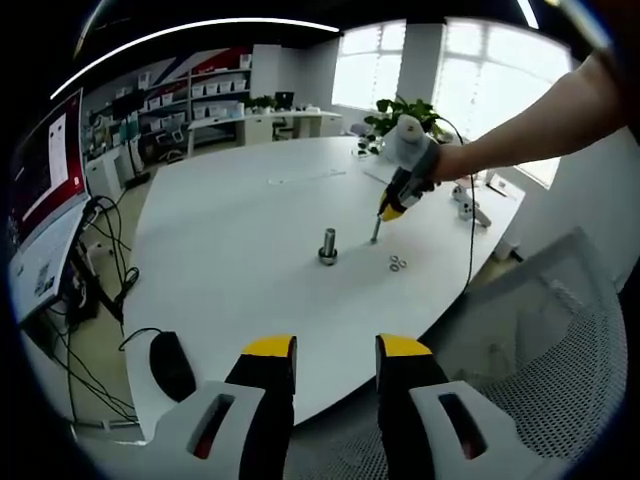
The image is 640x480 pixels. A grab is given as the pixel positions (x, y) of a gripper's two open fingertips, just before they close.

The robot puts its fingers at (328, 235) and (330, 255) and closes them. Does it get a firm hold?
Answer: Yes

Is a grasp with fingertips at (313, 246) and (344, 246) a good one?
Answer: Yes

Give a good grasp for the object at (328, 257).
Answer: [[313, 242], [345, 248]]

